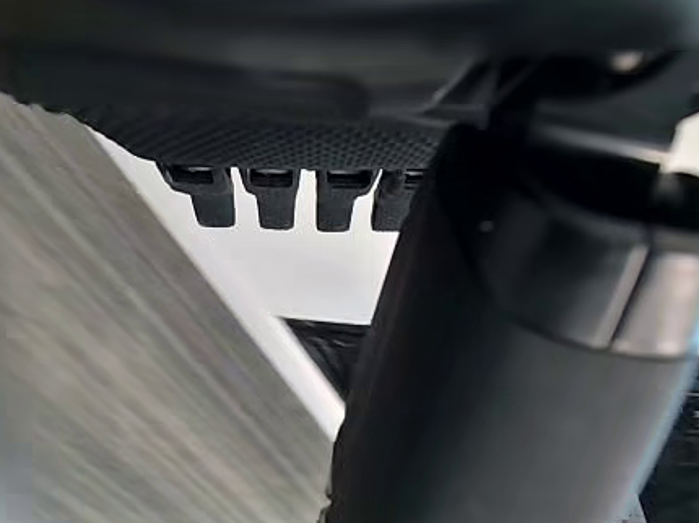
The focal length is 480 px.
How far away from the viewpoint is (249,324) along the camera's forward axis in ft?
2.50

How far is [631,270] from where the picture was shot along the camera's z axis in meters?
0.04

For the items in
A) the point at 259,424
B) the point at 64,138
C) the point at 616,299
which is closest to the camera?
the point at 616,299

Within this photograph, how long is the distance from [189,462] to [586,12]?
2.611ft

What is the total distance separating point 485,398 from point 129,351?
2.315ft

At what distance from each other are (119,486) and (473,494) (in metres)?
0.74

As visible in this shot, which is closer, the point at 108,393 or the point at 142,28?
the point at 142,28

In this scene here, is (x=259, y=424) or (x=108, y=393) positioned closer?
(x=108, y=393)

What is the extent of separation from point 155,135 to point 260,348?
755 mm

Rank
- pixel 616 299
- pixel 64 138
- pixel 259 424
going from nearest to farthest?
1. pixel 616 299
2. pixel 64 138
3. pixel 259 424

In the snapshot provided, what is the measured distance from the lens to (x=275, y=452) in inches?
33.00

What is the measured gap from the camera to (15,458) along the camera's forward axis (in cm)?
54.8

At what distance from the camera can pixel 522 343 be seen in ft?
0.13

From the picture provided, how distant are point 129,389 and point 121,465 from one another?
0.355 ft

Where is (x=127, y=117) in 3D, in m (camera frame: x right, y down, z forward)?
(-0.031, -0.020, 0.068)

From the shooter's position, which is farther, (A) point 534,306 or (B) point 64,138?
(B) point 64,138

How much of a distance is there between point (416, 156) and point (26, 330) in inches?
25.24

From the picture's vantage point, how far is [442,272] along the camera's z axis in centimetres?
4.4

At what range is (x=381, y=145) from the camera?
0.08 meters

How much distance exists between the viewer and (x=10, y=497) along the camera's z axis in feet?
1.77

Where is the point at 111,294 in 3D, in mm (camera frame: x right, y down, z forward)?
(-327, 46, 646)

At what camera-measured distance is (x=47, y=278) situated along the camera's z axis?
0.59 m

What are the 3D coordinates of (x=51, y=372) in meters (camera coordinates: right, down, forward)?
(-0.379, 0.141, 0.582)
